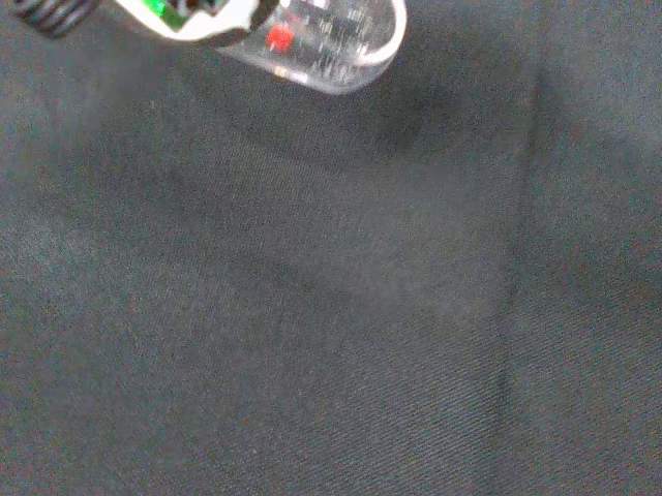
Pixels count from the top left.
Give the depth of the surface at x=643, y=382 relative to the camera. Measure in cm. Just the number.
15.9

Give the depth of the surface at x=88, y=171 relative to the camera. Measure in cm. Just the number.
15.8

Give the depth of the surface at x=44, y=95 relative to the camera. Measure in cm. Just the number.
16.4

